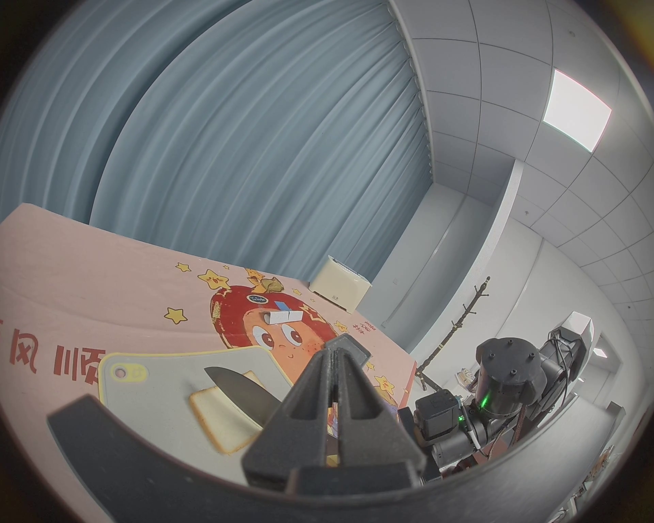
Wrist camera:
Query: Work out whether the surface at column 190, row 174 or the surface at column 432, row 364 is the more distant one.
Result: The surface at column 432, row 364
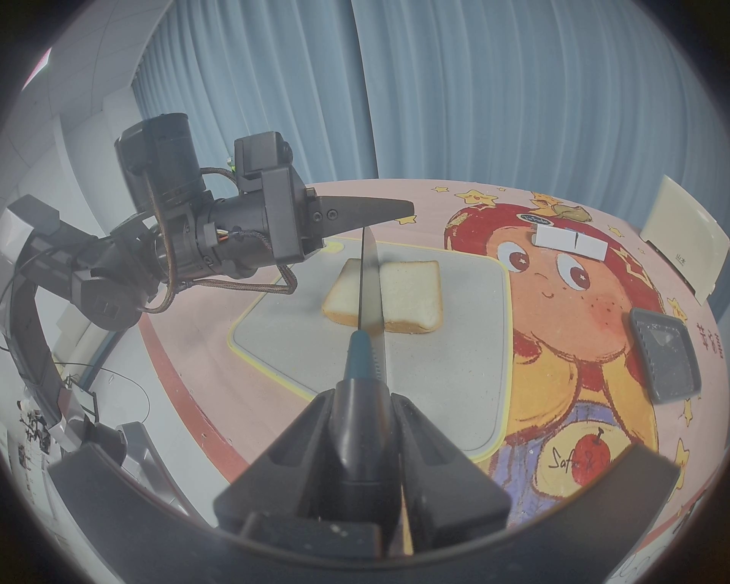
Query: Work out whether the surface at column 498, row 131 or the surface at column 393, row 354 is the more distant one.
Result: The surface at column 498, row 131
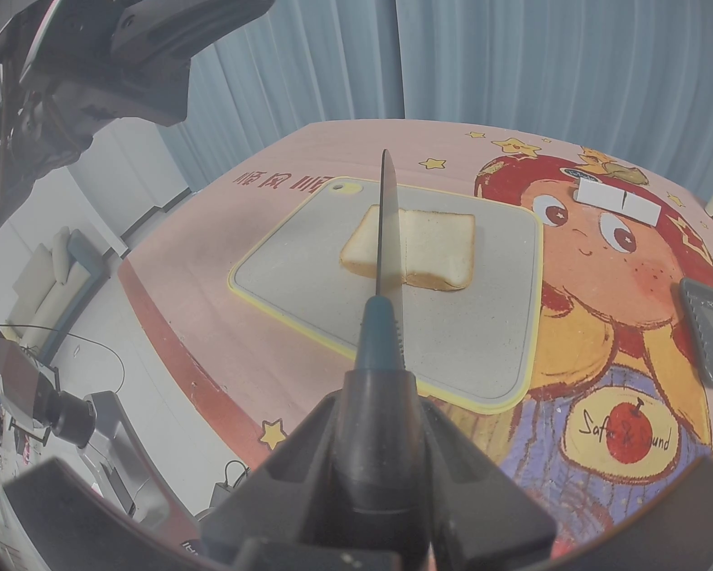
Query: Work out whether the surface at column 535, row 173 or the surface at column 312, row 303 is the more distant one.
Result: The surface at column 535, row 173
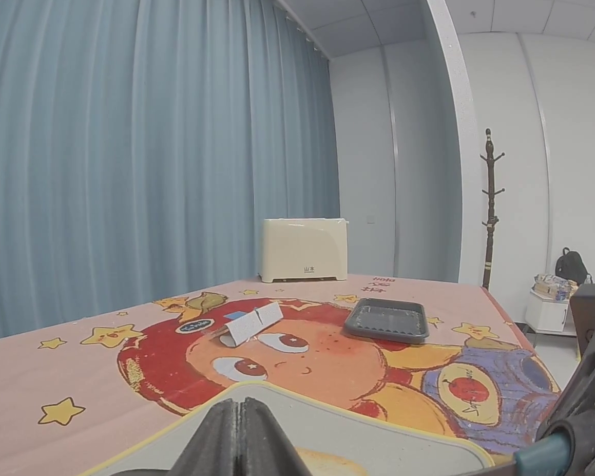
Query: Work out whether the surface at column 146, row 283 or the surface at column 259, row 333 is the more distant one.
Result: The surface at column 146, row 283
